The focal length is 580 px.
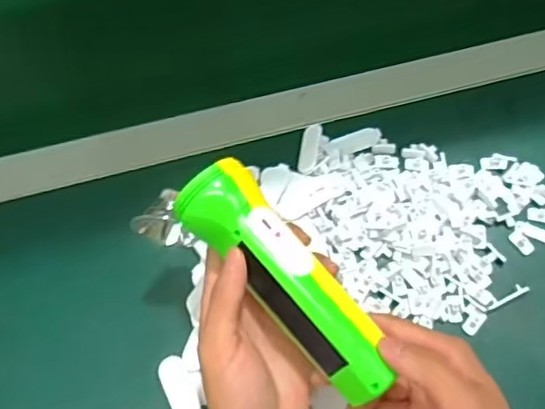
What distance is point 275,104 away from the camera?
53.1 centimetres

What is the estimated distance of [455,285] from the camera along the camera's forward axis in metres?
0.445

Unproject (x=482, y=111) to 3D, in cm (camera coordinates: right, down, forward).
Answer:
(19.7, -8.7, 51.1)

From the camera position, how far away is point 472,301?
1.442 ft

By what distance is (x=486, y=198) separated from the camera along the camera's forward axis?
466 mm

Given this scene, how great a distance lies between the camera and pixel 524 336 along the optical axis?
1.420 ft

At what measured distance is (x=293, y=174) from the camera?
0.490 metres

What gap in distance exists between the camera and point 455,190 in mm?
470

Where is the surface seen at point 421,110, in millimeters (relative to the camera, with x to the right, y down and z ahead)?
(138, -86, 505)

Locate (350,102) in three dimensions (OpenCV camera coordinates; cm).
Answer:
(7.5, -9.4, 51.7)

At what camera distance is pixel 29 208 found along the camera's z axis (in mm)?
511

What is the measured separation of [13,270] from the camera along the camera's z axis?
501 millimetres
